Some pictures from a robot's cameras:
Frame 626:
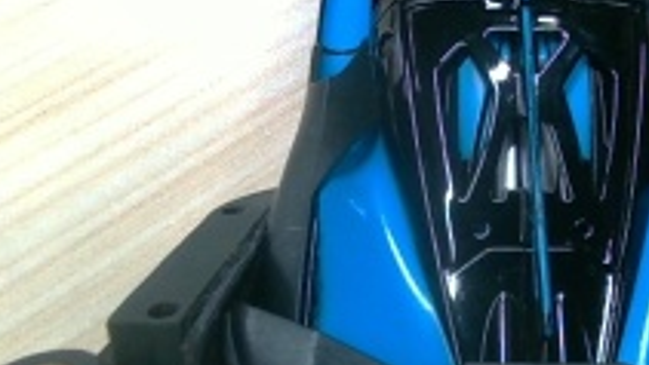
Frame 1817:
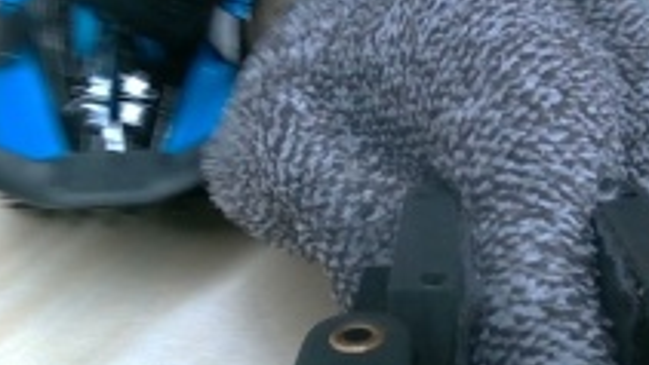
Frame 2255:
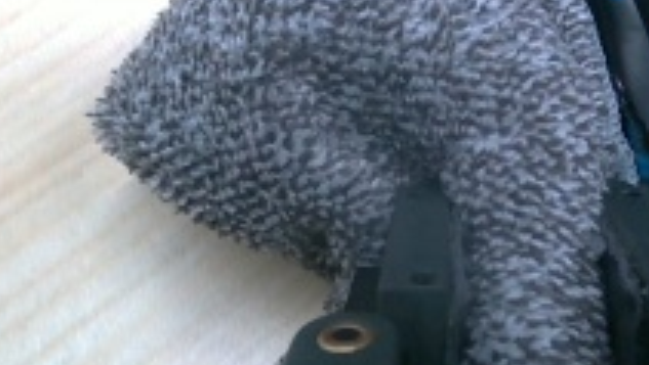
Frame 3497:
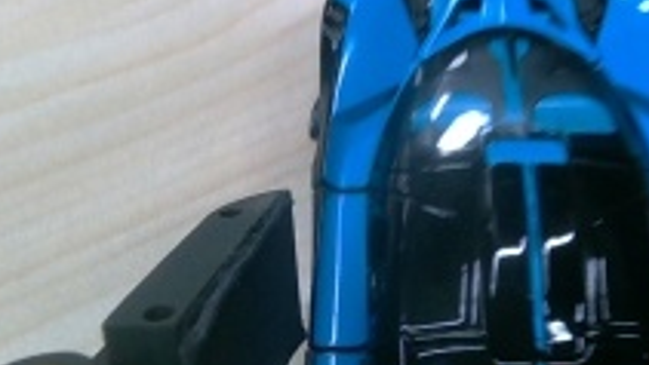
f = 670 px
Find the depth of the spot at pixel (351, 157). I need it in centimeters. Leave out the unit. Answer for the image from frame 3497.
9.2
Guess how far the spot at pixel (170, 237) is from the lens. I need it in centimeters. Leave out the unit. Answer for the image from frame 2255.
13.1
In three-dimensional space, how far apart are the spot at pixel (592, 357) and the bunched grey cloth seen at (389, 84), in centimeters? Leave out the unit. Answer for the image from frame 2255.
4.1
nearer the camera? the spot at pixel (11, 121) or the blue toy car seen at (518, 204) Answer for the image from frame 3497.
blue toy car seen at (518, 204)
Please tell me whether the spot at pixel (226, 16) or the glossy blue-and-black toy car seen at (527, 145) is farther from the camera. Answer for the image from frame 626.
spot at pixel (226, 16)
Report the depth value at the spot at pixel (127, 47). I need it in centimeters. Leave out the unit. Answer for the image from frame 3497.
15.6
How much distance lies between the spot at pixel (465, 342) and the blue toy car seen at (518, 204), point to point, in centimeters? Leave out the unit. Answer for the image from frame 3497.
1.9
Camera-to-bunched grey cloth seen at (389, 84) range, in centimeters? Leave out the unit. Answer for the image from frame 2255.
8.5
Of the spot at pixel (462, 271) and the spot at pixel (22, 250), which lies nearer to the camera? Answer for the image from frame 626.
spot at pixel (462, 271)
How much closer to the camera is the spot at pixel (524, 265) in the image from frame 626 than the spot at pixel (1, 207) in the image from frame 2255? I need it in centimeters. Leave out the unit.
6.1
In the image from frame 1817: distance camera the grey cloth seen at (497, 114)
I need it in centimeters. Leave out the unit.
9.5
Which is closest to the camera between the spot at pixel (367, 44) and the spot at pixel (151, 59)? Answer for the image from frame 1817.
spot at pixel (367, 44)
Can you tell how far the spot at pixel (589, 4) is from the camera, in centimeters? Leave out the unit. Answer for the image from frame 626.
8.1
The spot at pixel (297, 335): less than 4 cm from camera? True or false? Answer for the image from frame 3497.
False.
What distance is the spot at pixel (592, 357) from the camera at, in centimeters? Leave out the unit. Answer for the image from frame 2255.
6.8
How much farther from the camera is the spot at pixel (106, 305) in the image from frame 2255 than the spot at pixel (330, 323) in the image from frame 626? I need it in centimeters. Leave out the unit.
5.6
